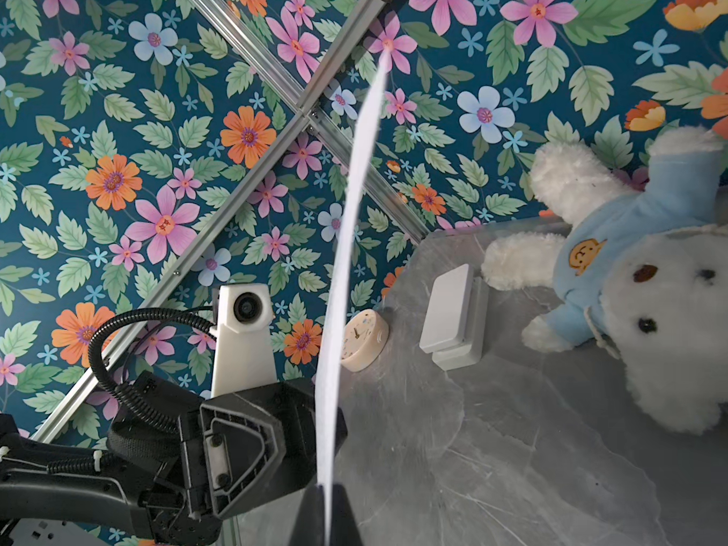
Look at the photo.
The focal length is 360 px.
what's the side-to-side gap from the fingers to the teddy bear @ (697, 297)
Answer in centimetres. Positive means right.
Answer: 26.0
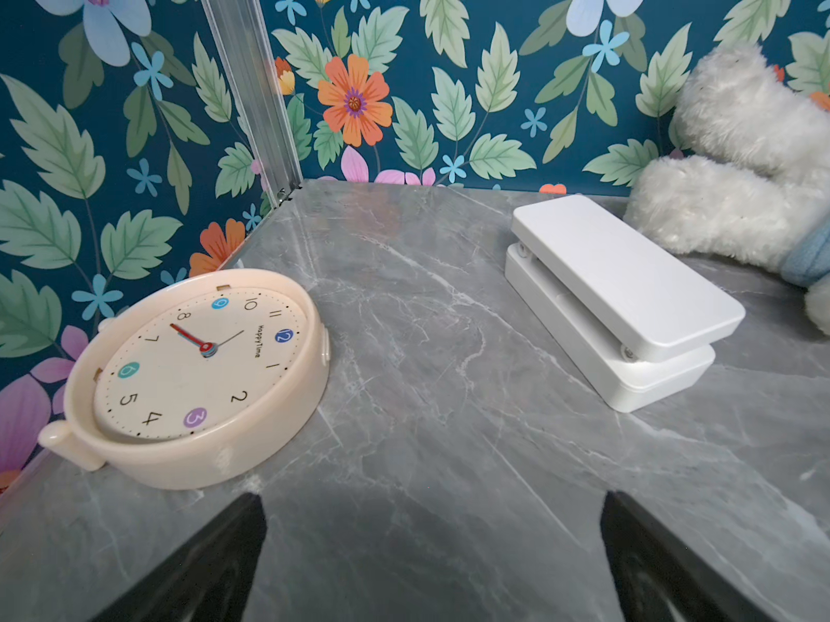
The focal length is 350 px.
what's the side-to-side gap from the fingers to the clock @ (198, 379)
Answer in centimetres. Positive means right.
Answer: -13.3
